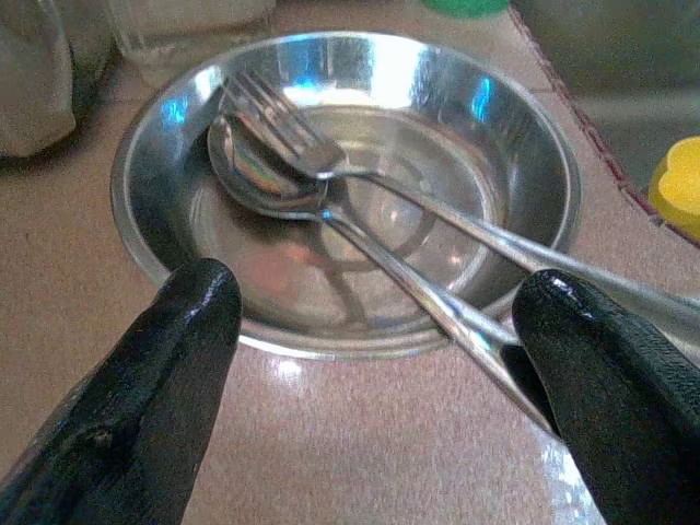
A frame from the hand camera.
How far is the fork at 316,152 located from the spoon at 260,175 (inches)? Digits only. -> 1.0
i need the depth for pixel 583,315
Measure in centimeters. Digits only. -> 8.0
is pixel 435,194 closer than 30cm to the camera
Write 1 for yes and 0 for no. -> 1
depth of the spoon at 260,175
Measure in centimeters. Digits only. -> 17.7
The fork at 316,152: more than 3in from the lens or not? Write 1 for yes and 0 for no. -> 1
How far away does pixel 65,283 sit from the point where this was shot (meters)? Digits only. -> 0.159
